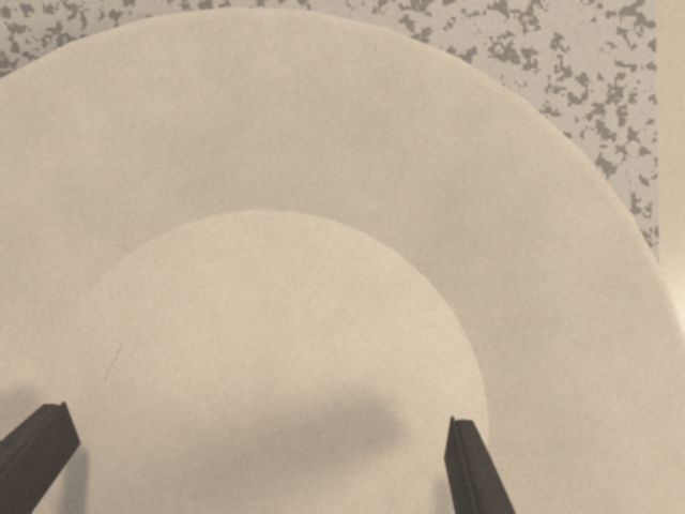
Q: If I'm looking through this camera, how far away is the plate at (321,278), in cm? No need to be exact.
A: Roughly 13 cm
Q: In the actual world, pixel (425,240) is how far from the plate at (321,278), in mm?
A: Roughly 33 mm
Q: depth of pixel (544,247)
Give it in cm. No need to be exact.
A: Roughly 12 cm
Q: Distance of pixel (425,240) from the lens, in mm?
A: Roughly 125 mm
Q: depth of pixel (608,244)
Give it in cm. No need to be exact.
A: Roughly 11 cm
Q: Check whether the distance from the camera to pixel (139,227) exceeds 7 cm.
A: Yes
